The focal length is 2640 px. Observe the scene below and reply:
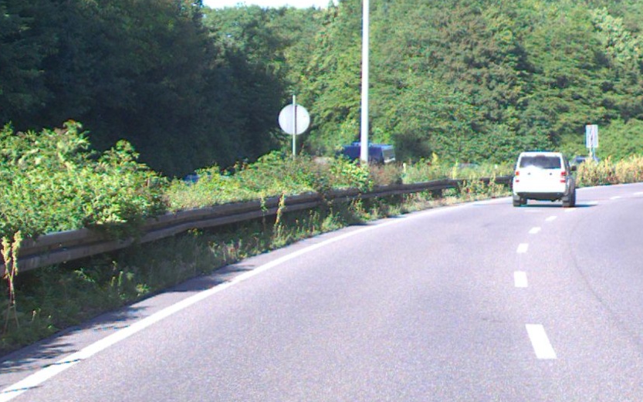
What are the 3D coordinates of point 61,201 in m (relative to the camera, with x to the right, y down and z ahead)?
(-2.69, 0.00, 27.63)

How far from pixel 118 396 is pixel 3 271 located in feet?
16.9

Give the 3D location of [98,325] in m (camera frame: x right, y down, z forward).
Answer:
(-1.98, 1.10, 23.69)

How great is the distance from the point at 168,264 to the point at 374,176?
109 feet

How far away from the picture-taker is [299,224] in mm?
49511

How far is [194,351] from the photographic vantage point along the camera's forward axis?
2089cm

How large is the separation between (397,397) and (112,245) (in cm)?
1134

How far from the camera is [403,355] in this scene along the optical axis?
20537 mm

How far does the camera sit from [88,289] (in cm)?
2592

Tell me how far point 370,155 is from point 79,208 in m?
40.4

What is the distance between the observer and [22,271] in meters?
22.6

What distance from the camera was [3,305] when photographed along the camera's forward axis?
2135 cm

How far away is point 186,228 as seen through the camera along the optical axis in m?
34.4

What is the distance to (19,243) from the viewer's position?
72.8 ft

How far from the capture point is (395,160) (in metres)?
70.5

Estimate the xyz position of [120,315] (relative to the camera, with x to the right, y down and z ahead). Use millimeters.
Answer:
(-1888, 1080, 25132)
